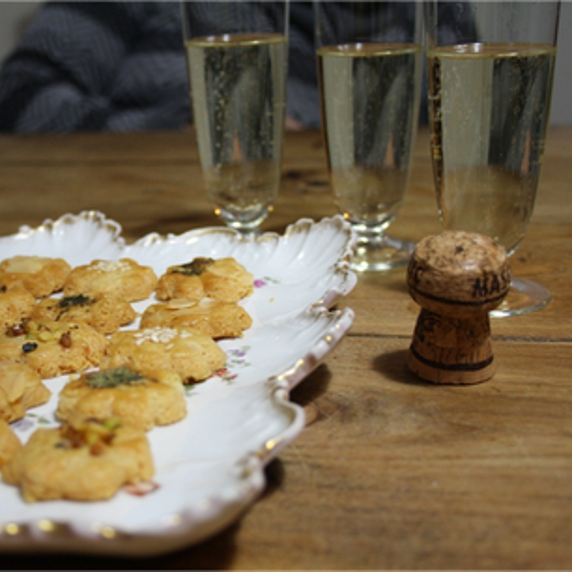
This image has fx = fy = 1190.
From the lens, the cork top at (458, 268) is about 36.3 centimeters away.
In terms of distance to the camera, between the champagne cork at (455, 305) and the savory biscuit at (79, 462) the larger belongs to the champagne cork.
The camera is separated from the glass foot base at (382, 255) by 50.9 centimeters.
As far as I can tell, point (77, 348) is 40.1 centimeters from the camera.
Comparing point (453, 408) and point (273, 107), the more distant object is point (273, 107).
